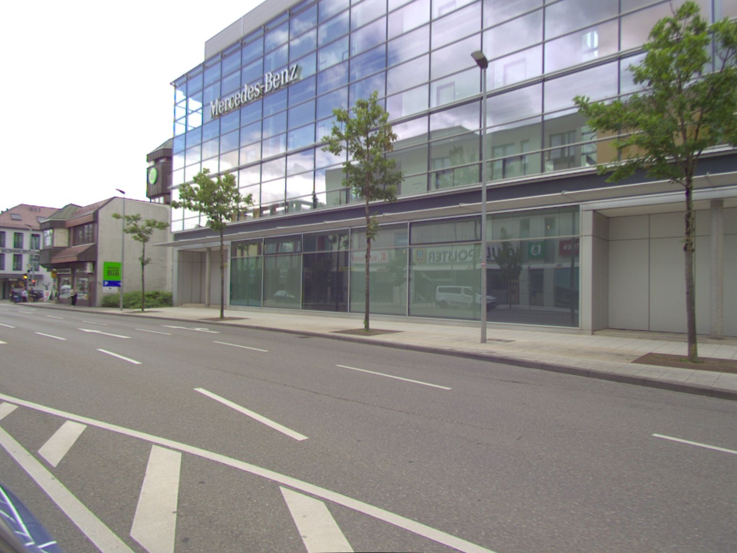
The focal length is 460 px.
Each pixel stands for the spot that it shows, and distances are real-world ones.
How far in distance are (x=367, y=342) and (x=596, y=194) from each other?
8320mm

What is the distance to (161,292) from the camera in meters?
35.7

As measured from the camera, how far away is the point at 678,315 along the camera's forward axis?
14.8 metres

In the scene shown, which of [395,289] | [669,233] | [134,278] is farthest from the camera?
[134,278]

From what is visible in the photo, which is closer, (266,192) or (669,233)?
(669,233)

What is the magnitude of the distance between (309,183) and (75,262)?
26573 mm

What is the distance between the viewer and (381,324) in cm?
1857

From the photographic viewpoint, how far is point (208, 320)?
2155 centimetres

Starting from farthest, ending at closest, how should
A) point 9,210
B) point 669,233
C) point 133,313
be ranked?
point 9,210 → point 133,313 → point 669,233

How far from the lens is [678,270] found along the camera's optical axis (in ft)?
48.5

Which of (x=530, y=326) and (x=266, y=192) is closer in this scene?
(x=530, y=326)

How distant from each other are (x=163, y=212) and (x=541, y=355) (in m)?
39.4

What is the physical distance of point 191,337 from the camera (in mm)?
14555

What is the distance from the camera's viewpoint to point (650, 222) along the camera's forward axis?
15.3m

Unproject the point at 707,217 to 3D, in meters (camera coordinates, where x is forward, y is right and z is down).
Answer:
(14.30, 10.66, -1.81)

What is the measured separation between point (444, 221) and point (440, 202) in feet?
3.16

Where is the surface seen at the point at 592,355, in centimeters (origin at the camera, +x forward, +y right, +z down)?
(1041, 509, 173)

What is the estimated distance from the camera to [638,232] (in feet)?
51.1

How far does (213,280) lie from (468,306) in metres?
22.8

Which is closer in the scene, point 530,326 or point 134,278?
point 530,326

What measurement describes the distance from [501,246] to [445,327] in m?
3.57

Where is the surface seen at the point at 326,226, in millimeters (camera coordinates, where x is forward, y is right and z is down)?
(22446, -2024, -2384)

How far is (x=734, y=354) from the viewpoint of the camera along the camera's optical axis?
1036 centimetres
